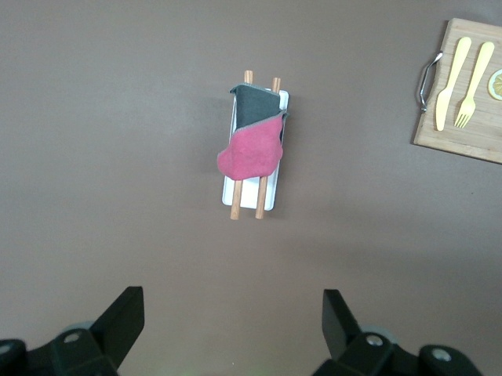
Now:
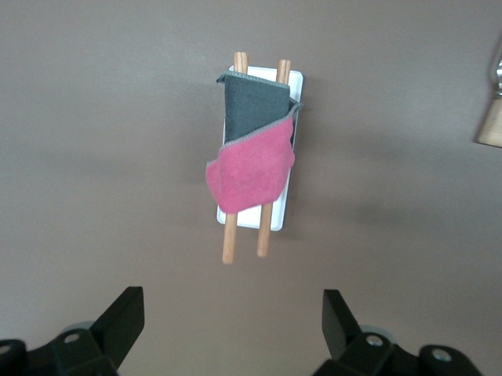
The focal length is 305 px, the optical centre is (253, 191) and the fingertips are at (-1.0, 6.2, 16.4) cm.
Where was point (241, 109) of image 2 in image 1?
[248, 106]
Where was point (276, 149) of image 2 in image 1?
[271, 136]
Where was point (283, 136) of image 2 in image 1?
[275, 128]
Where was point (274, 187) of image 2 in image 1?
[269, 164]
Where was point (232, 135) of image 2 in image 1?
[241, 124]
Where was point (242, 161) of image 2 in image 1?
[247, 142]
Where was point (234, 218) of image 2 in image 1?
[240, 184]
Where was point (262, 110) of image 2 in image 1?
[262, 108]
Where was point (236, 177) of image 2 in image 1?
[243, 153]
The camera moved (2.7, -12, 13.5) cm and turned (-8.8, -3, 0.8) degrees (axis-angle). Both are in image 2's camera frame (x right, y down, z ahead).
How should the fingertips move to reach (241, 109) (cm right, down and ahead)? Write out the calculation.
Same point in image 1: (248, 106)
Lens distortion: small
Corrected for the turn = (248, 106) rotated by (8.8, 3, -0.8) degrees = (263, 53)
Disparity in y = 53 - 109 = -56 px
Pixels from centre = 53 - 191 = -138 px
Depth = (focal length * move down - pixels from centre * move ahead) / disparity = (305 * (-12) - (-138) * 13.5) / (-56) = (-3660 - (-1863)) / (-56) = -1797 / (-56) = 32.1 cm
Right of the camera = (x - centre x) * depth / focal length = (241 - 253) * 32.1 / 305 = -1.3 cm
Down from the camera = (y - centre y) * depth / focal length = (109 - 191) * 32.1 / 305 = -8.6 cm
From the fingertips = (right, down, depth) - fingertips = (-1.3, -8.6, 32.1) - (-1.0, 6.2, 16.4) = (-0.3, -14.8, 15.7) cm
Between the fingers? no
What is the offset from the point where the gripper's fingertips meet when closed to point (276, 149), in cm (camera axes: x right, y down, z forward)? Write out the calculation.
Same point in image 1: (271, 136)
Lens distortion: small
Corrected for the turn = (271, 136) rotated by (8.8, 3, -0.8) degrees = (287, 85)
Disparity in y = 85 - 149 = -64 px
Pixels from centre = 85 - 191 = -106 px
Depth = (focal length * move down - pixels from centre * move ahead) / disparity = (305 * (-12) - (-106) * 13.5) / (-64) = (-3660 - (-1431)) / (-64) = -2229 / (-64) = 34.8 cm
Right of the camera = (x - centre x) * depth / focal length = (276 - 253) * 34.8 / 305 = 2.6 cm
Down from the camera = (y - centre y) * depth / focal length = (149 - 191) * 34.8 / 305 = -4.8 cm
From the fingertips = (right, down, depth) - fingertips = (2.6, -4.8, 34.8) - (-1.0, 6.2, 16.4) = (3.6, -11.0, 18.4) cm
Between the fingers? no
